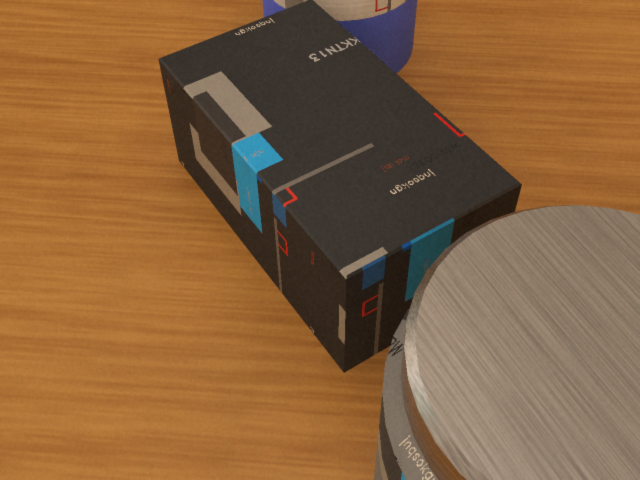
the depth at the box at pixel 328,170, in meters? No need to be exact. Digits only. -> 0.28
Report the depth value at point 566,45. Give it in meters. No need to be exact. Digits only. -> 0.42
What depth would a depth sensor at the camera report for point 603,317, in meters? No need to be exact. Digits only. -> 0.16
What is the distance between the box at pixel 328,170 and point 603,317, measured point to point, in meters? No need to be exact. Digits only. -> 0.14
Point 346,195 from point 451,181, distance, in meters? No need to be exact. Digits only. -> 0.04
